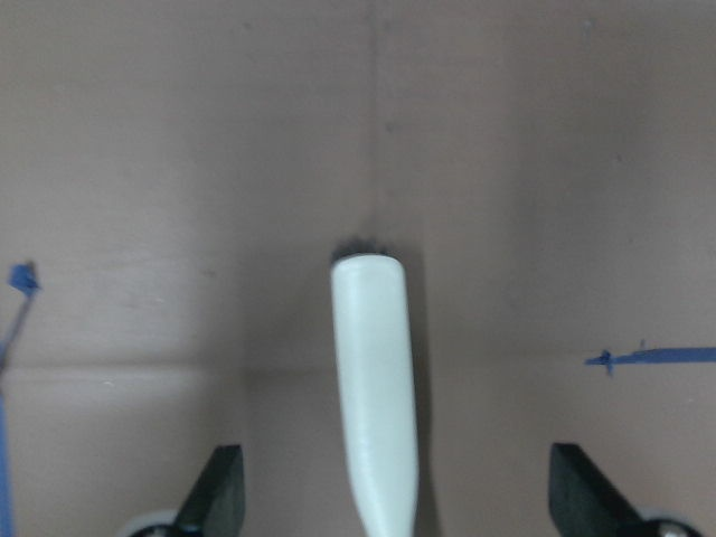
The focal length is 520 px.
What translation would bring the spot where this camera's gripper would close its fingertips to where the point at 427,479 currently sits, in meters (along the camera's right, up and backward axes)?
(0.032, -0.080, -0.181)

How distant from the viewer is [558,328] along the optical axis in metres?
0.342

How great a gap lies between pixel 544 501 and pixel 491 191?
0.211 metres

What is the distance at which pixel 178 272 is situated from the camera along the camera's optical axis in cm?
31.8

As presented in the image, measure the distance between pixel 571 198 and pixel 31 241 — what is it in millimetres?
335

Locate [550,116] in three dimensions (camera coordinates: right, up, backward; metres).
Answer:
(0.121, 0.098, -0.330)

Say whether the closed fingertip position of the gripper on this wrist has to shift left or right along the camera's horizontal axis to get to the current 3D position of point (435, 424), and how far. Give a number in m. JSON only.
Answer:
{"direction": "right", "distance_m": 0.036}

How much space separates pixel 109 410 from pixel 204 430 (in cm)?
5.9

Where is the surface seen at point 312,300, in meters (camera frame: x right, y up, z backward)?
(-0.030, -0.019, -0.327)

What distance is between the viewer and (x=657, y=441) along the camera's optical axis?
1.161ft

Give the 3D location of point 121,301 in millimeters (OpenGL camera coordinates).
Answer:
(-146, -19, -317)

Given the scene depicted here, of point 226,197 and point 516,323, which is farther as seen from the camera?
point 516,323

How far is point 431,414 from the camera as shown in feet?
1.111

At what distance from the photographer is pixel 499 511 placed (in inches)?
13.69

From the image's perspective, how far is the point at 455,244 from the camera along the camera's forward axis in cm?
33.2

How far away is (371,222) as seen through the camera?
326 millimetres

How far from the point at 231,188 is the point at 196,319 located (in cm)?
8.4

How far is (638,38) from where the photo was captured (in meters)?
0.331

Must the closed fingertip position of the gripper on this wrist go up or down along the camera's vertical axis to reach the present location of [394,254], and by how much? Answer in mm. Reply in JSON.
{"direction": "up", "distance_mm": 68}

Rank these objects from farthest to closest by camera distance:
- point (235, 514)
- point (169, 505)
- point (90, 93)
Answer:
point (169, 505)
point (90, 93)
point (235, 514)

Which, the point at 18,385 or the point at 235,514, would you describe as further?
the point at 18,385

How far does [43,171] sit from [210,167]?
9.8cm

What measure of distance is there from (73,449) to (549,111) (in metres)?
0.367

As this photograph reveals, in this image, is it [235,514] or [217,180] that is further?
[217,180]

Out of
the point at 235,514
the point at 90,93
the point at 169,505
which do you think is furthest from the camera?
the point at 169,505

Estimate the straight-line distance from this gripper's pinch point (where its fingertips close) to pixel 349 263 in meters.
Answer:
0.128

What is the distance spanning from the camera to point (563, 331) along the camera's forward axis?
342 mm
